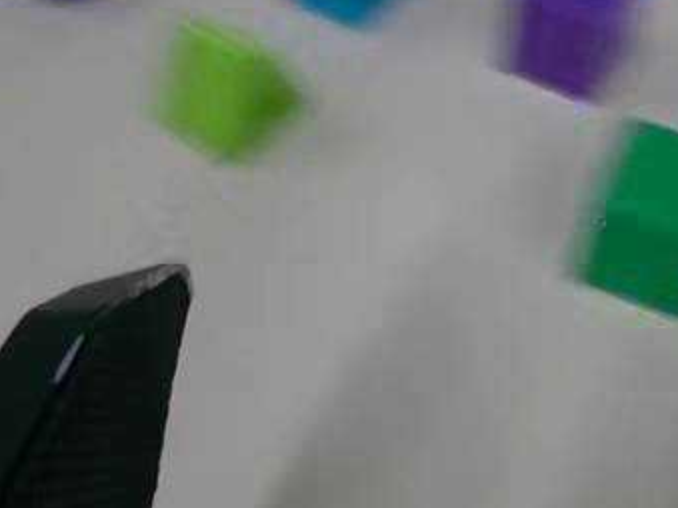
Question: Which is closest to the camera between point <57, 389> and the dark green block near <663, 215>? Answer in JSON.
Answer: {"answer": "point <57, 389>"}

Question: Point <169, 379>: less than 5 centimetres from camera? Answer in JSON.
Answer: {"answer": false}

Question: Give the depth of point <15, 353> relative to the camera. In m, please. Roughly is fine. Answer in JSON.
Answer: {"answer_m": 0.07}

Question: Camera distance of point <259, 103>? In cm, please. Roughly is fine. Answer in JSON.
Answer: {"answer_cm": 21}

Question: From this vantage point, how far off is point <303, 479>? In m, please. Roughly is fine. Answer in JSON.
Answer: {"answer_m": 0.15}

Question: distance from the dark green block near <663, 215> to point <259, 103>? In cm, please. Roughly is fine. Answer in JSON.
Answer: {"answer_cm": 11}

